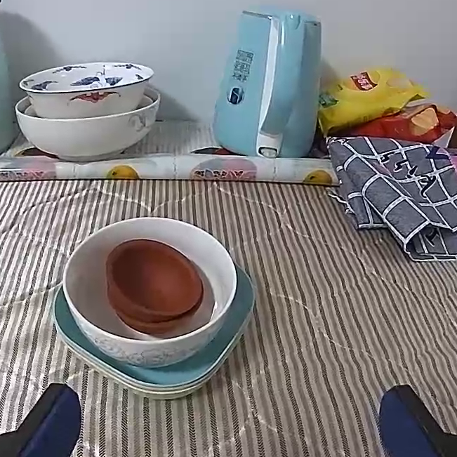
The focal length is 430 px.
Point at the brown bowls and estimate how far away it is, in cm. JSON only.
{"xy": [153, 277], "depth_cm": 32.0}
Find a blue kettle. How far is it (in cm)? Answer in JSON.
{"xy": [269, 81], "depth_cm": 48.8}
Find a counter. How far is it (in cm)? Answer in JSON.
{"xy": [307, 347], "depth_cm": 36.2}
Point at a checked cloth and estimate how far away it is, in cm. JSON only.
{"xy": [434, 196], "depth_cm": 50.8}
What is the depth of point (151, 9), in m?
0.54
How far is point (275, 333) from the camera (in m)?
0.37
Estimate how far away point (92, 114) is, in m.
0.47
